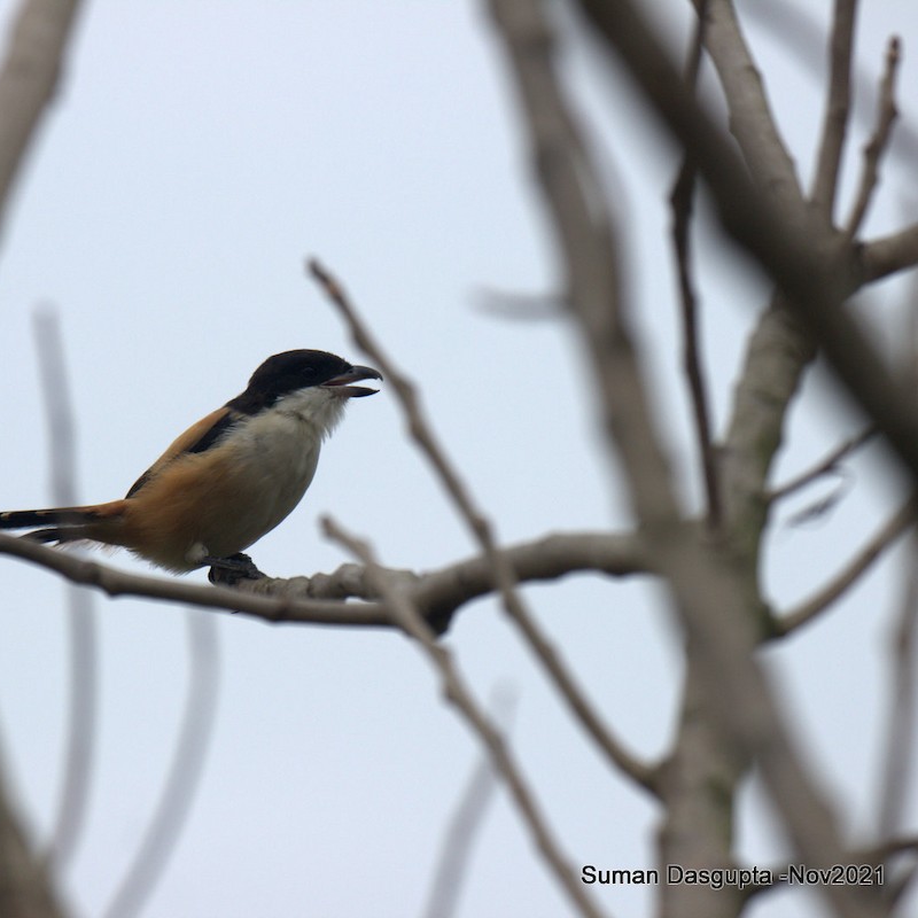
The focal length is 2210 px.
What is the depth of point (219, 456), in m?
0.984
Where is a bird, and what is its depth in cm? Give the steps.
Location: (218, 474)
Endpoints: (37, 539), (380, 374)
Size in the image = √((380 − 37)² + (539 − 374)²) = 381 px
True size ≈ 17.0 cm
Distance = focal length × true size ÷ size in the image = 2210 × 17.0 ÷ 381 = 98.6 cm
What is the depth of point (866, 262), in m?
0.648
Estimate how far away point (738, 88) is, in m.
0.676
